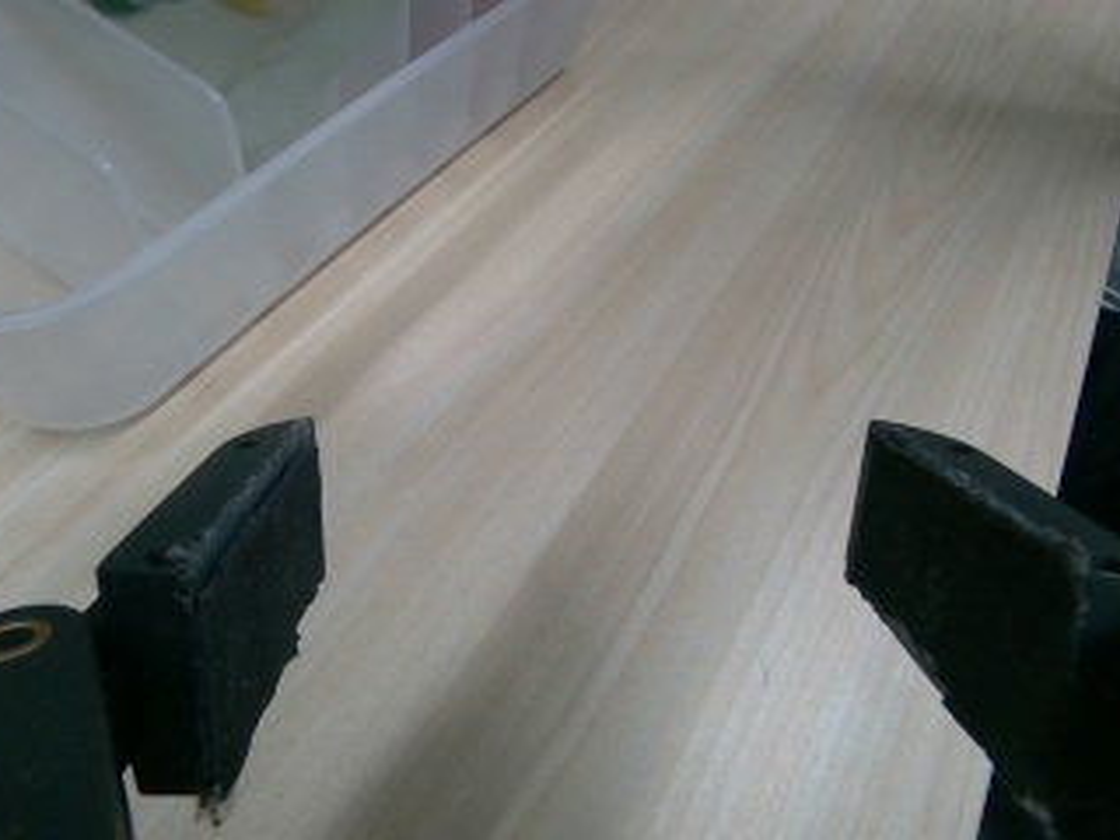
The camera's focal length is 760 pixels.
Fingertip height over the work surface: 64 mm.
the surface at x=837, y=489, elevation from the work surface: 0 mm.
